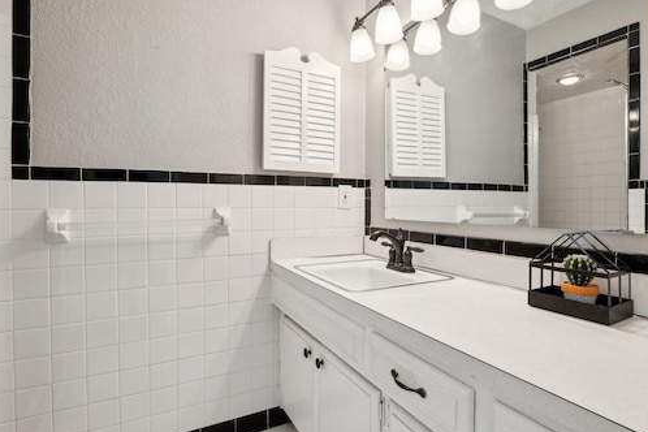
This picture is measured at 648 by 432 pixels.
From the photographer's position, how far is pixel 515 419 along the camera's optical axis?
65 centimetres

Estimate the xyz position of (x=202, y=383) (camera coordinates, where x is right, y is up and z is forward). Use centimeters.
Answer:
(-55, -75, 166)

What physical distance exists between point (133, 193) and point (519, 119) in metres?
1.51

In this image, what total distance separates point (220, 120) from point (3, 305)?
1.07 m

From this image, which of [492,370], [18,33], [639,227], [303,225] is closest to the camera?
[492,370]

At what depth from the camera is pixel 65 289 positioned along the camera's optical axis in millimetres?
1410

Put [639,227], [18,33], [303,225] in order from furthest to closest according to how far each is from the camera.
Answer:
1. [303,225]
2. [18,33]
3. [639,227]

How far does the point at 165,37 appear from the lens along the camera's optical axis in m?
1.53

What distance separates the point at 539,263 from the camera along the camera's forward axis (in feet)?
3.58

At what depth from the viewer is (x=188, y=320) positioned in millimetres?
1617

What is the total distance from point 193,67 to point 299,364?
1.37 meters

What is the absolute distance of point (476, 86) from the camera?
145cm

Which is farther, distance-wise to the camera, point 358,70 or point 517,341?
point 358,70

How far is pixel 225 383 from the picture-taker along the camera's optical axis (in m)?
1.71

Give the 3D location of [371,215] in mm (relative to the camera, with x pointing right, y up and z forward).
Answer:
(265, 8, 2015)

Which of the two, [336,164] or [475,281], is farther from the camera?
[336,164]

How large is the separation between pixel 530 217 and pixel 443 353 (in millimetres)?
692

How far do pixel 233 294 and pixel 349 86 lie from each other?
125 centimetres

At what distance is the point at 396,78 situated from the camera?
71.1 inches

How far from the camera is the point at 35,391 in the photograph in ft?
4.56

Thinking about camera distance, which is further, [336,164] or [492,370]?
[336,164]

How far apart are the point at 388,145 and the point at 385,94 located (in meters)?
0.27

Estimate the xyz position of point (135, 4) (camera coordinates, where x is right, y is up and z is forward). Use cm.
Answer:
(-78, 88, 148)
